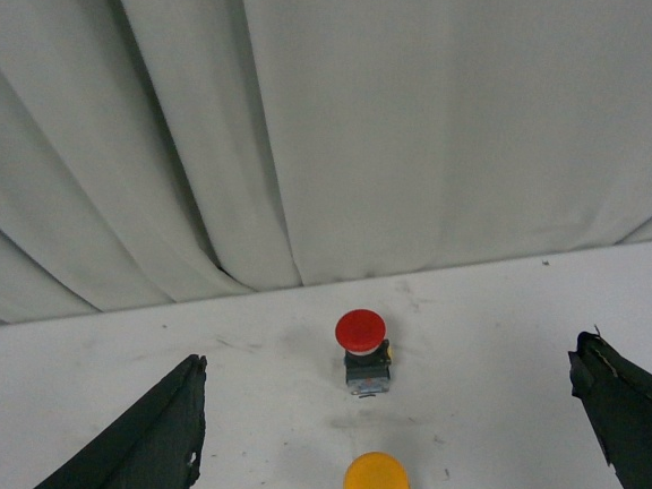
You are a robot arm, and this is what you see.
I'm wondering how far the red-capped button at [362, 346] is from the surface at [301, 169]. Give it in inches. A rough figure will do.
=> 5
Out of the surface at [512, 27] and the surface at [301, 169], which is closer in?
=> surface at [512, 27]
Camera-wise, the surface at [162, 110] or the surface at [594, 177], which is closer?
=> surface at [162, 110]
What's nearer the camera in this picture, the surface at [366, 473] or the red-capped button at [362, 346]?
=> surface at [366, 473]
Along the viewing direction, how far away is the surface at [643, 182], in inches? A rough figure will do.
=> 15
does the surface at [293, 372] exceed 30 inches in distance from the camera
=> no
